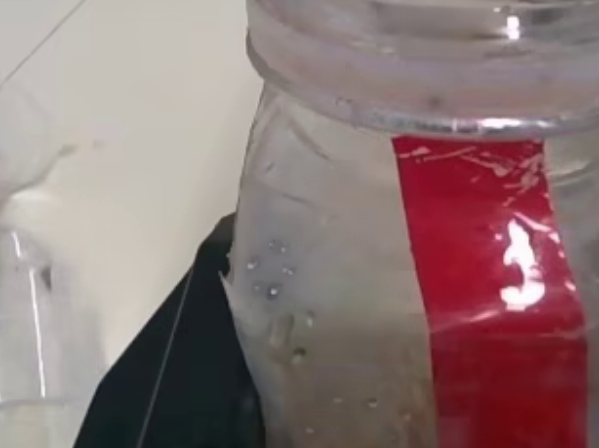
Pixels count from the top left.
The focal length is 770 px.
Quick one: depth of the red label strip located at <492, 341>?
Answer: Looking through the camera, the red label strip located at <492, 341> is about 5.7 cm away.
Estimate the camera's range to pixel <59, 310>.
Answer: Pixel <59, 310> is at a depth of 30.3 cm.
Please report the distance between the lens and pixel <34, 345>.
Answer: From where the picture was taken, pixel <34, 345> is about 29.1 cm away.
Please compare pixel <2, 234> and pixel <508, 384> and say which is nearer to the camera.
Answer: Depth-wise, of pixel <2, 234> and pixel <508, 384>, the nearer is pixel <508, 384>.
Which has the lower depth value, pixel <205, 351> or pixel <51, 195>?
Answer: Weighing pixel <205, 351> against pixel <51, 195> for camera distance, the nearer is pixel <205, 351>.
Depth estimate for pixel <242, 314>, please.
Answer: The range from the camera to pixel <242, 314> is 6.7 cm.
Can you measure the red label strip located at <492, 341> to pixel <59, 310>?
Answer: distance from the red label strip located at <492, 341> to pixel <59, 310> is roughly 26.7 cm
